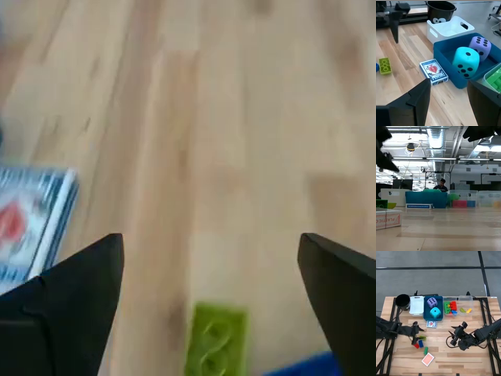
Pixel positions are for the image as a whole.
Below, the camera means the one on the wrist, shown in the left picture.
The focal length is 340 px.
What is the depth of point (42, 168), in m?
0.271
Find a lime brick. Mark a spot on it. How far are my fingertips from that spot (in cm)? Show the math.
Where the fingertips would meet: pixel (217, 250), depth ≈ 11.0 cm
Lime brick: pixel (214, 336), depth ≈ 19.7 cm
Ahead = object depth - fingertip depth = 19.7 - 11.0 = 8.7 cm
Right of the fingertips ≈ 0.7 cm
Down from the fingertips ≈ 6.6 cm
Total distance = sqrt(ahead^2 + right^2 + down^2) = sqrt(8.7^2 + 0.7^2 + 6.6^2) = 10.9 cm
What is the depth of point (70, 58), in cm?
34.8
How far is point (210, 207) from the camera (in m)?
0.254
